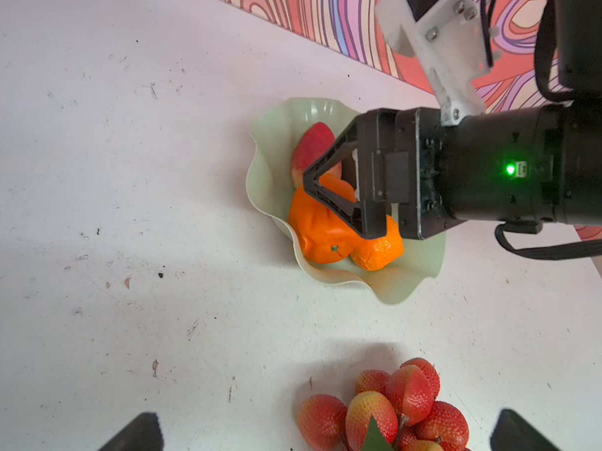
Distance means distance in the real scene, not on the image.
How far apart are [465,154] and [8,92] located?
35.9 centimetres

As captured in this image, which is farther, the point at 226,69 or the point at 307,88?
the point at 307,88

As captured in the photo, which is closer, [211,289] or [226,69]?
[211,289]

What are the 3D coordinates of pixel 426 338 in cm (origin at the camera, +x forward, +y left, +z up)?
(35.7, -13.8, -11.6)

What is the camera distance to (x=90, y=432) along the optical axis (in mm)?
209

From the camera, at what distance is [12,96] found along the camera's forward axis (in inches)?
11.78

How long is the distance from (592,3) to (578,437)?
0.470 meters

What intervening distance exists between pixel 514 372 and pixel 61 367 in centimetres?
45.5

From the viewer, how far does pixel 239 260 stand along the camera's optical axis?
309 mm

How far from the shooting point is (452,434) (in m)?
0.231

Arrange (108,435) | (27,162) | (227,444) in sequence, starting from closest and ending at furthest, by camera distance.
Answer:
(108,435), (227,444), (27,162)

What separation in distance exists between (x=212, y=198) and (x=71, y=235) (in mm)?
114

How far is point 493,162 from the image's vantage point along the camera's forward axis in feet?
0.589

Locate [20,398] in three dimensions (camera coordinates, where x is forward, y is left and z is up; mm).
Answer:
(205, 165, -96)

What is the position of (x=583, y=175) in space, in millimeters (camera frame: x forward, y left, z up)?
(151, -133, 22)

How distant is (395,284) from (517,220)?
0.435 ft

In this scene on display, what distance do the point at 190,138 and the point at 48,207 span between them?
5.44 inches

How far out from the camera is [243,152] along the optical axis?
37.8 cm

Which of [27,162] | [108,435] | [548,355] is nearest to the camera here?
[108,435]

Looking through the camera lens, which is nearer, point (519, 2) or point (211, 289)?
point (211, 289)

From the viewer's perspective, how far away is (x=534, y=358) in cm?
41.7

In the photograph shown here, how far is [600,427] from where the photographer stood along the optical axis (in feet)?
1.330

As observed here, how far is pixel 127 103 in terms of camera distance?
34.5 centimetres
